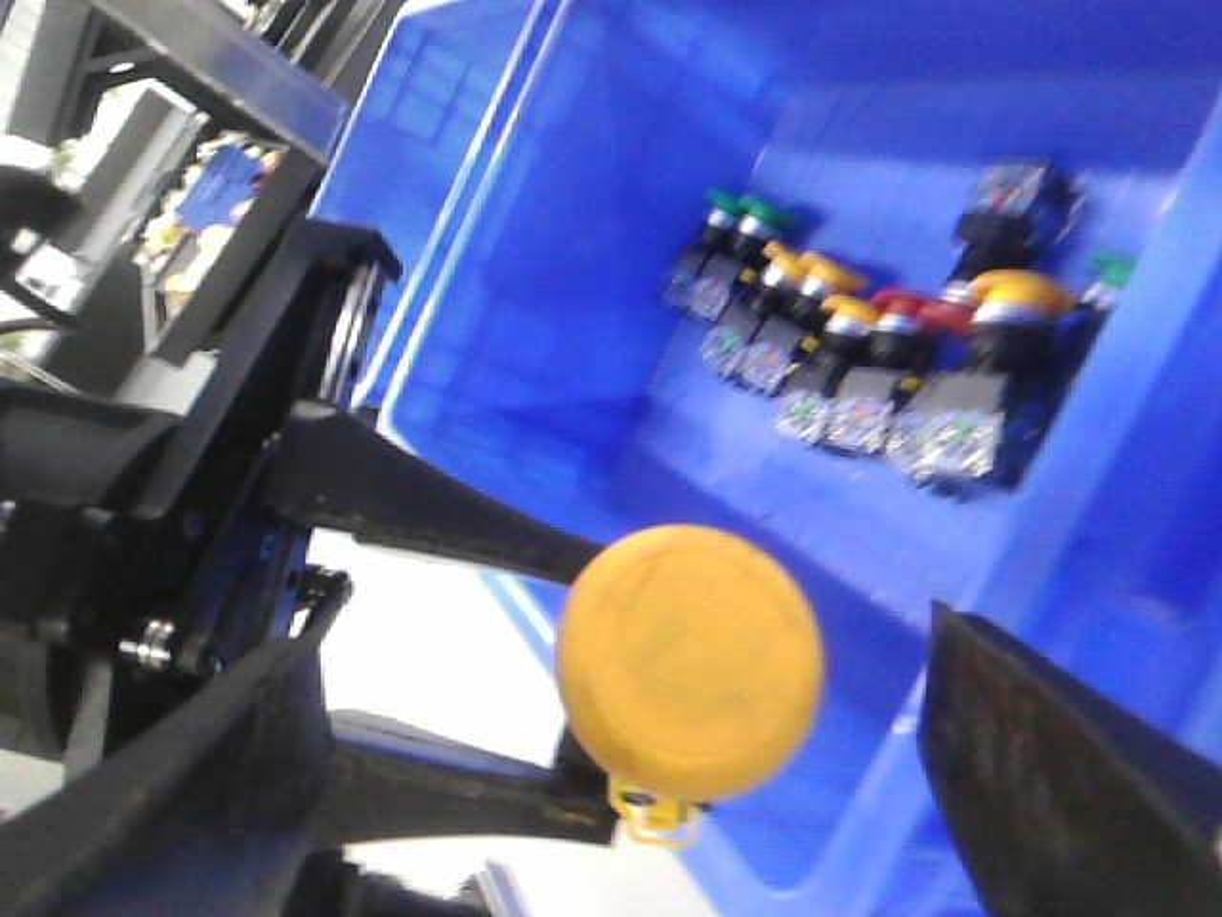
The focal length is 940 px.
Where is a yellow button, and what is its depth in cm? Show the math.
Position in the image: (690, 650)
Edges: (653, 791), (726, 534)
Size in pixels = √((726 - 653)² + (791 - 534)²) = 267 px
Real size ≈ 3.3 cm
Depth = focal length × real size / size in pixels = 940 × 3.3 / 267 = 11.6 cm
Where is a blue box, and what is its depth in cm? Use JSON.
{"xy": [537, 148], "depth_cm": 55.2}
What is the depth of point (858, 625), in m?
0.43
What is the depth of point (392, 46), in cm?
95.0
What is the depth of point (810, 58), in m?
0.54
